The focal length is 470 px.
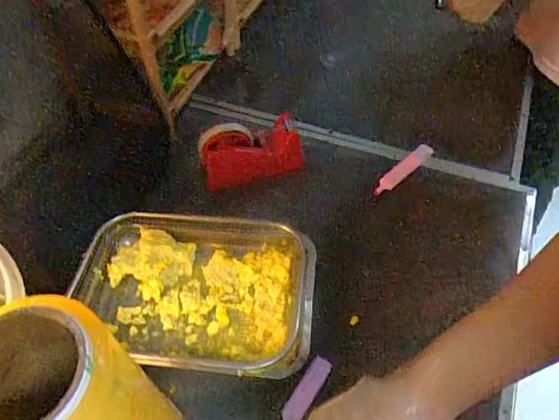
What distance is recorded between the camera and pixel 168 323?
2.050ft

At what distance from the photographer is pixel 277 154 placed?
2.495ft

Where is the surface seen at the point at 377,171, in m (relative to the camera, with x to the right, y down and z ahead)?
(0.160, -0.063, 0.765)

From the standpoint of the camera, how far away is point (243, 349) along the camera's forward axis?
0.588 metres

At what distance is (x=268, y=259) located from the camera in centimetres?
66.4

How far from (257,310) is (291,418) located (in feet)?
0.465

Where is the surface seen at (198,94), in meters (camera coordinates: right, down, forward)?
(-0.143, -0.204, 0.832)

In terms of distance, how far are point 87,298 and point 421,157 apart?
546mm

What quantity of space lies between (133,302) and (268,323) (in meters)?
0.194

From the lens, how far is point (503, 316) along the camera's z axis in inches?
14.18

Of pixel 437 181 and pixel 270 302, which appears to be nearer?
pixel 270 302

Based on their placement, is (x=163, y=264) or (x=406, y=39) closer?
(x=163, y=264)

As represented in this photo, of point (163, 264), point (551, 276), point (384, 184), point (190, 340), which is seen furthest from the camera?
point (384, 184)

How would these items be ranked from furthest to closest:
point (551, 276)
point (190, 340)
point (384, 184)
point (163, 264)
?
point (384, 184) > point (163, 264) > point (190, 340) > point (551, 276)

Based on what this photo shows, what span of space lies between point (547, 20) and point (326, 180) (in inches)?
17.20

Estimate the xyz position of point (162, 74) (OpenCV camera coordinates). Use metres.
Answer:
(-0.197, -0.227, 0.790)

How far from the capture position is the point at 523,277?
380 millimetres

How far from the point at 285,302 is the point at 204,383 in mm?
141

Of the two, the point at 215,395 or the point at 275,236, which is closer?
the point at 215,395

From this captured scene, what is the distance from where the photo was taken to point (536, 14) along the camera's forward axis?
75.5cm

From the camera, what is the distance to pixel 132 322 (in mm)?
624

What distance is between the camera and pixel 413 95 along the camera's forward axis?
95.4 centimetres

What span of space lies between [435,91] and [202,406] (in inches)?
29.14
